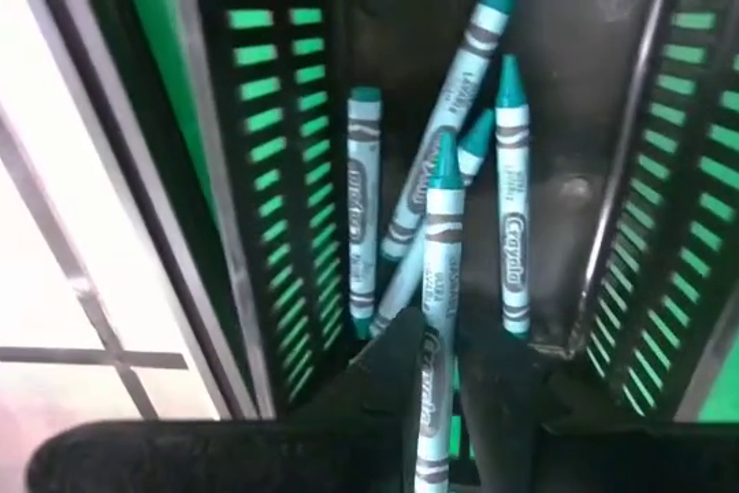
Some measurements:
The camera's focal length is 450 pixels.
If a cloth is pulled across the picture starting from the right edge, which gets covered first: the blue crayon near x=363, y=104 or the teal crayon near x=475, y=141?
the teal crayon
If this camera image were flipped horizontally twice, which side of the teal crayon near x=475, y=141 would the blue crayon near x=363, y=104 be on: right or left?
left
